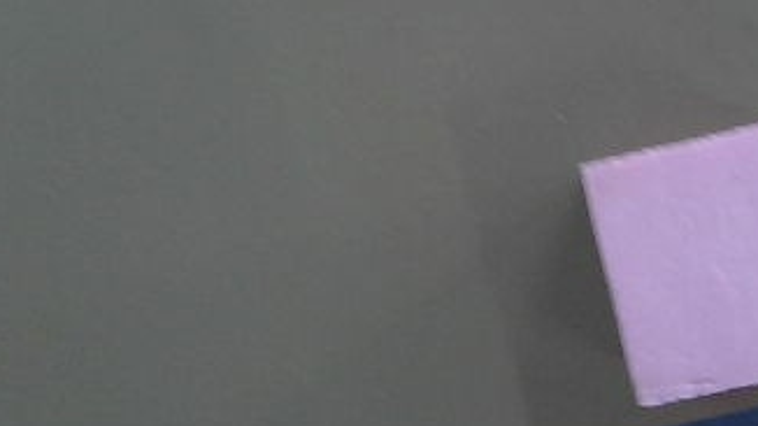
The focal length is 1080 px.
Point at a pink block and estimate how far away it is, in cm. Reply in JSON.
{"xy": [719, 236], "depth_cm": 30.8}
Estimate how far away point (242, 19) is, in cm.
39.7
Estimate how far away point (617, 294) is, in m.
0.311
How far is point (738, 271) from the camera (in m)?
0.306
